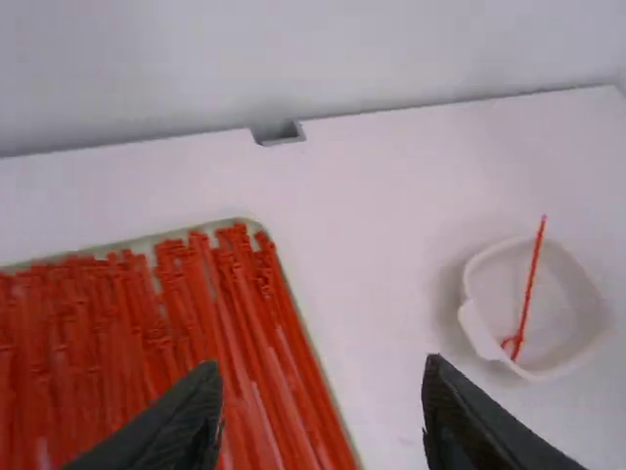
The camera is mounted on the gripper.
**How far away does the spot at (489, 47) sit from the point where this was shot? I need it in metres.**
Roughly 0.558 metres.

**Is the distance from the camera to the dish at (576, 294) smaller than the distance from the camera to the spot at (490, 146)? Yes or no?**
Yes.

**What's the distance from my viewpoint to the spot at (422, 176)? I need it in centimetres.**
Roughly 51.4 centimetres.

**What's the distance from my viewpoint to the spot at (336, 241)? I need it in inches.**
Roughly 16.7 inches.

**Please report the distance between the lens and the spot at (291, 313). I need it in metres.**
Roughly 0.359 metres.

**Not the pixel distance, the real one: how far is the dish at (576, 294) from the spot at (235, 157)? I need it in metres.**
Roughly 0.448 metres.

